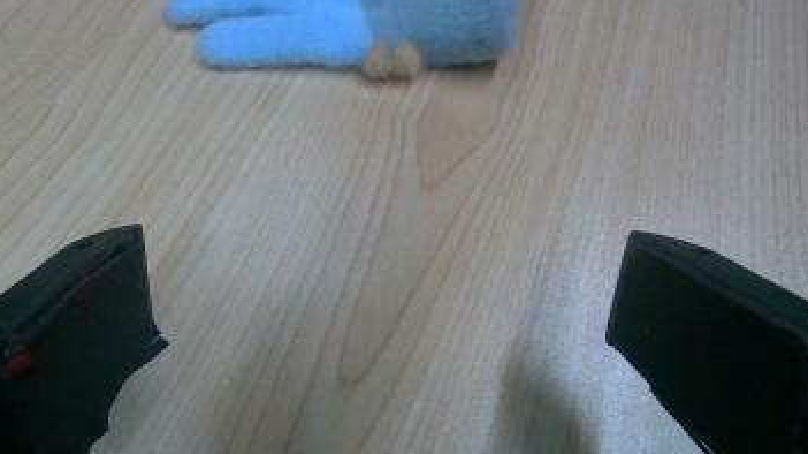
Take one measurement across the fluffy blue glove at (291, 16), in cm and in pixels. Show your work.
True span ≈ 12.2 cm
Opposite edges: (169, 16), (516, 16)
Span in the image = 516 − 169 = 347 px
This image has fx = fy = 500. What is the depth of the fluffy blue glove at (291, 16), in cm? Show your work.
Distance from the camera = focal length × true span / span in the image = 500 × 12.2 / 347 = 17.6 cm
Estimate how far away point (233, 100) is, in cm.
16.4
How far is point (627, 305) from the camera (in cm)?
8.5
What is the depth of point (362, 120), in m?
0.15
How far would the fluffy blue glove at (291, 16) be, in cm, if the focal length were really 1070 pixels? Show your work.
Distance from the camera = focal length × true span / span in the image = 1070 × 12.2 / 347 = 37.6 cm
